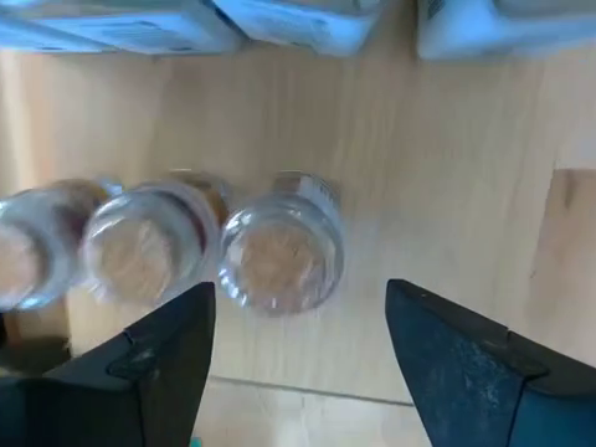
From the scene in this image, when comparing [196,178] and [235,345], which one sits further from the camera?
[235,345]

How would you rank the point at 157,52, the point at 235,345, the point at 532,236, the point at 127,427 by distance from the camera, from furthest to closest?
the point at 532,236 > the point at 235,345 > the point at 157,52 > the point at 127,427

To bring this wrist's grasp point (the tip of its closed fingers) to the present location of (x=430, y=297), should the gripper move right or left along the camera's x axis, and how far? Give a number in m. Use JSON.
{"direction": "right", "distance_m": 0.029}

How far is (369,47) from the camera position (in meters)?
0.152

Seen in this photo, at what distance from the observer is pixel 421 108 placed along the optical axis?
0.157 meters

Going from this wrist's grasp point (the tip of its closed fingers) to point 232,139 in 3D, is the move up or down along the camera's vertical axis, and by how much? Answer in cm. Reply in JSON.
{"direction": "up", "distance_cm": 5.5}

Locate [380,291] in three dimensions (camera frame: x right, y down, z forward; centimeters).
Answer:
(3.5, 2.9, 17.7)

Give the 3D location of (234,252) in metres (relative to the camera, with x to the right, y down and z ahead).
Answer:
(-0.018, 0.008, 0.114)

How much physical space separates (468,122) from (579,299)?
0.129 metres

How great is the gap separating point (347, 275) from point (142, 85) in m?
0.118

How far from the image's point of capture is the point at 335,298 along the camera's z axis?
17.9 cm

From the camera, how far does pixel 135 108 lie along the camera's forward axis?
0.540 ft

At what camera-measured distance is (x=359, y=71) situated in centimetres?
15.5

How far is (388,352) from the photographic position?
0.607 feet

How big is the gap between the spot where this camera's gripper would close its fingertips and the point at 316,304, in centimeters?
1.0

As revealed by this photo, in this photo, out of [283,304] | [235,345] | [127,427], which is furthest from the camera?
[235,345]

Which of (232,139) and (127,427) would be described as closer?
(127,427)

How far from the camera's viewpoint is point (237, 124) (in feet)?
0.535

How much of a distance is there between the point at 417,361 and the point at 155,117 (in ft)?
0.447

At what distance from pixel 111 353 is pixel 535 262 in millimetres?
216

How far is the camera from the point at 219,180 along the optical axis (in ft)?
0.550

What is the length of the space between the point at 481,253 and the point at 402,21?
0.313 ft

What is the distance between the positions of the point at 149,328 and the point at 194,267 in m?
0.056

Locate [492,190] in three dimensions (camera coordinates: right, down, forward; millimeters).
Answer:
(75, -13, 163)

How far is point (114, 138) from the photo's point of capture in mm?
169

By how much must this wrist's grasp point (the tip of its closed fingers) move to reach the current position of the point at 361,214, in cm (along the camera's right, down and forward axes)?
(2.5, -2.4, 5.9)

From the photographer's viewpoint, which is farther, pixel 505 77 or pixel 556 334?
pixel 556 334
